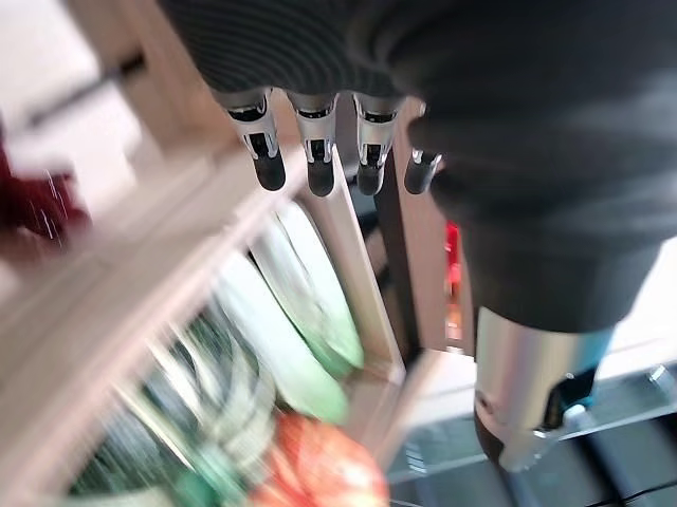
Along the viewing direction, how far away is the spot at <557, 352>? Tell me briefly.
From the viewpoint of this photo, the spot at <557, 352> is 6 centimeters away.
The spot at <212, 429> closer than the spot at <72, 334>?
No.
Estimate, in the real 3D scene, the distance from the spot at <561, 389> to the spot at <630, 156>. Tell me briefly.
Taking depth into account, the spot at <561, 389> and the spot at <630, 156> are 5 centimeters apart.
